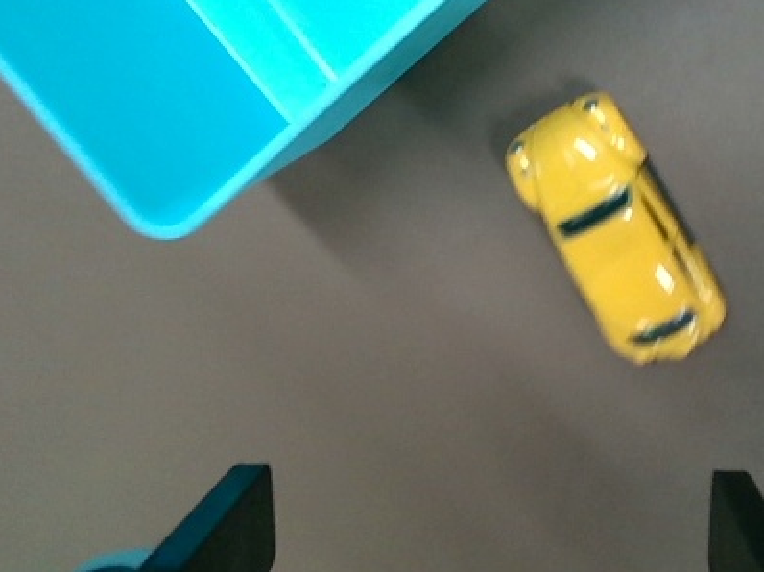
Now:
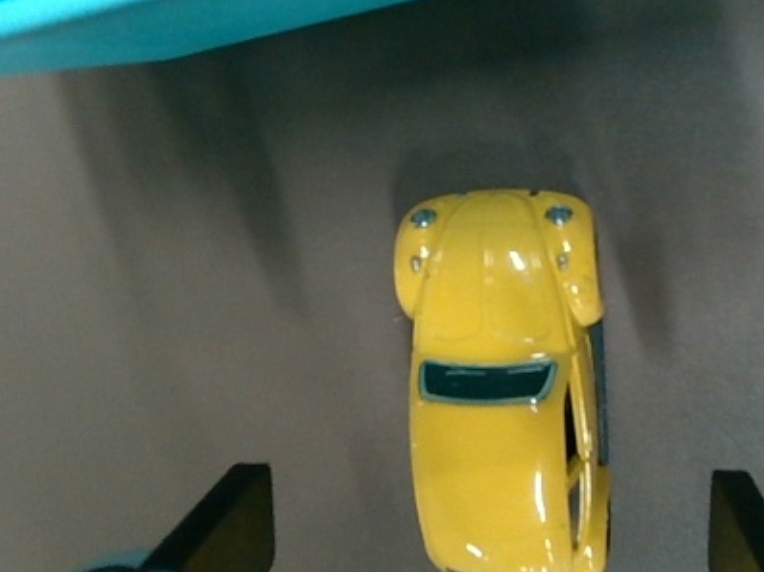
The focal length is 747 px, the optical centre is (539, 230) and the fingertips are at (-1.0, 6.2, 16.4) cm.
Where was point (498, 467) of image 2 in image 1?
[626, 262]
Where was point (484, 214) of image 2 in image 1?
[549, 127]
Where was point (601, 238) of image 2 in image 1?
[623, 107]
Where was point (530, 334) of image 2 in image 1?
[607, 178]
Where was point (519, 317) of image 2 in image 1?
[596, 172]
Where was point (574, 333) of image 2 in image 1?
[632, 167]
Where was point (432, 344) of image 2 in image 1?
[556, 212]
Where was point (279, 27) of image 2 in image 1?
[383, 89]
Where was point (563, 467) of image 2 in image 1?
[664, 247]
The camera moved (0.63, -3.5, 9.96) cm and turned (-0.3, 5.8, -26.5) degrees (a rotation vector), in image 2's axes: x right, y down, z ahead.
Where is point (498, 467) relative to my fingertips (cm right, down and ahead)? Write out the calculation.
Same point in image 1: (626, 262)
Lens distortion: small
Without the rotation = (626, 262) rotated by (0.3, -5.8, 26.5) degrees = (530, 276)
Parallax in y = 276 − 467 = -191 px
Pixels from centre = 276 − 230 = 46 px
Depth = (focal length × move down − pixels from centre × move ahead) ÷ parallax = (747 × (-3.5) − 46 × 9.96) ÷ (-191) = (-2614.5 − 458.16) ÷ (-191) = -3072.66 ÷ (-191) = 16.1 cm
Right of the camera = (x − centre x) × depth ÷ focal length = (498 − 539) × 16.1 ÷ 747 = -0.9 cm
Down from the camera = (y − centre y) × depth ÷ focal length = (467 − 230) × 16.1 ÷ 747 = 5.1 cm
From the fingertips = (right, down, depth) − fingertips = (-0.9, 5.1, 16.1) − (-1.0, 6.2, 16.4) = (0.1, -1.1, -0.3) cm
Between the fingers? maybe
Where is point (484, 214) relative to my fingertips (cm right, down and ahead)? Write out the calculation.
Same point in image 1: (549, 127)
Lens distortion: small
Without the rotation = (549, 127) rotated by (0.3, -5.8, 26.5) degrees = (522, 121)
Parallax in y = 121 − 214 = -93 px
Pixels from centre = 121 − 230 = -109 px
Depth = (focal length × move down − pixels from centre × move ahead) ÷ parallax = (747 × (-3.5) − (-109) × 9.96) ÷ (-93) = (-2614.5 − (-1085.64)) ÷ (-93) = -1528.86 ÷ (-93) = 16.4 cm
Right of the camera = (x − centre x) × depth ÷ focal length = (484 − 539) × 16.4 ÷ 747 = -1.2 cm
Down from the camera = (y − centre y) × depth ÷ focal length = (214 − 230) × 16.4 ÷ 747 = -0.4 cm
From the fingertips = (right, down, depth) − fingertips = (-1.2, -0.4, 16.4) − (-1.0, 6.2, 16.4) = (-0.2, -6.6, 0.0) cm
Between the fingers? no
